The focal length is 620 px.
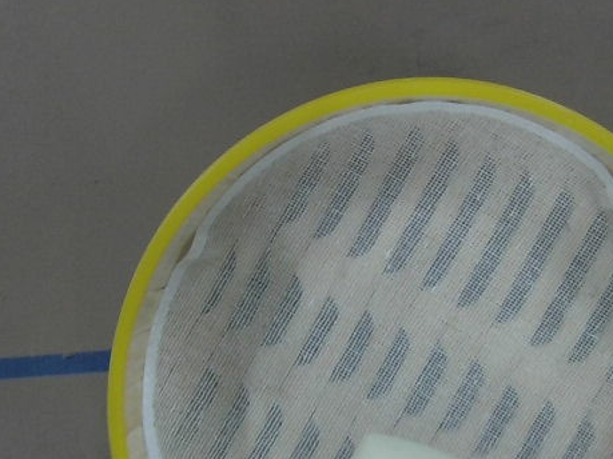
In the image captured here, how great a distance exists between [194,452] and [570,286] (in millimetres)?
163

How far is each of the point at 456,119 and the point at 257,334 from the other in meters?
0.115

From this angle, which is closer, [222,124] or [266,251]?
[266,251]

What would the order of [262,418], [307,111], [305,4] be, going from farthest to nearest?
[305,4] → [262,418] → [307,111]

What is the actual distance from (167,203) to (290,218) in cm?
6.9

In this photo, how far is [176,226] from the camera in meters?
0.224

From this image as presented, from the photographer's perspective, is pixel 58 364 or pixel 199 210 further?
pixel 58 364

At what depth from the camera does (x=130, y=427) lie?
23.2cm

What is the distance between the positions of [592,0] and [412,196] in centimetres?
11.5

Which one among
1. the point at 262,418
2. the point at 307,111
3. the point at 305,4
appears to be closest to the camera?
the point at 307,111

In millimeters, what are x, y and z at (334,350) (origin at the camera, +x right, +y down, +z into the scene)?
(11, 49, 247)

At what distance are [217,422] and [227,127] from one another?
128 mm

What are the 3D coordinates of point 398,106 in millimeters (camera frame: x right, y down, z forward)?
(34, -45, 227)

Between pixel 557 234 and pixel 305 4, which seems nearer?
pixel 557 234

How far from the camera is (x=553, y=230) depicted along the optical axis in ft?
0.773

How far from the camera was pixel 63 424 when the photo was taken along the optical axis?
29.7cm

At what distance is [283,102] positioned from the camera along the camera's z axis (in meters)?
0.280

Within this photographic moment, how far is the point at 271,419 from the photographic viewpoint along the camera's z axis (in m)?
0.250

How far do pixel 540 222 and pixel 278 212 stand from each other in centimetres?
10.3

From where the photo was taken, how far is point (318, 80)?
0.278m

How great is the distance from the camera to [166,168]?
0.289 metres

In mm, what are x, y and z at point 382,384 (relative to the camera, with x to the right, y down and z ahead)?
(31, 63, 245)

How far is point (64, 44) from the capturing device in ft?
0.975
